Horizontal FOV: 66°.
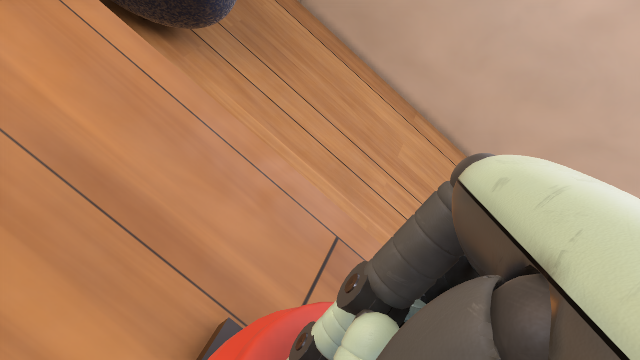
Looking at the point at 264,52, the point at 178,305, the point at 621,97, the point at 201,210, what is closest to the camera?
the point at 178,305

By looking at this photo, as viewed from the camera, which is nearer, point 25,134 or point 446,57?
point 25,134

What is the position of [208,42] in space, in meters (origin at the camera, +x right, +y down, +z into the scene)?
(-0.356, -0.440, 1.591)

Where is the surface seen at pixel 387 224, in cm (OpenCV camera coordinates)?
(22.0, 14.5, 161.8)

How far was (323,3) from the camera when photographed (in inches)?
80.93

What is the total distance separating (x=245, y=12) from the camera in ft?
5.936

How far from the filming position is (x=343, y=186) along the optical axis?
5.225 ft

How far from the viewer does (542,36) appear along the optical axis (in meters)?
1.836

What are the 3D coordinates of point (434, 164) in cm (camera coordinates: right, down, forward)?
(46.2, -6.3, 201.0)

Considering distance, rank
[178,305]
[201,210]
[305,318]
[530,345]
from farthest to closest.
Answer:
[201,210] > [178,305] > [305,318] > [530,345]

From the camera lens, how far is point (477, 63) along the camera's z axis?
6.473 ft

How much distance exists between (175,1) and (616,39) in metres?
1.497

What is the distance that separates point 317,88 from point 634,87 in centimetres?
116.2

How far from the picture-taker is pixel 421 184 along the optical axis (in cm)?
187.1

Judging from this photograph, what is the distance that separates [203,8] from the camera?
1.364m

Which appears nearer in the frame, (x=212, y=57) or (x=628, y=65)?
(x=212, y=57)

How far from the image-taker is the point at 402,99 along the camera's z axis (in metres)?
2.154

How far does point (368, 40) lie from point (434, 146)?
1.713ft

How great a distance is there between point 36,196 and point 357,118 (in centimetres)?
166.0

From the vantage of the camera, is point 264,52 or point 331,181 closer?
point 331,181

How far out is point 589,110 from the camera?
192.4 centimetres

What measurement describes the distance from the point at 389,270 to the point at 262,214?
195mm

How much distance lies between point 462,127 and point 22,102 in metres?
2.042
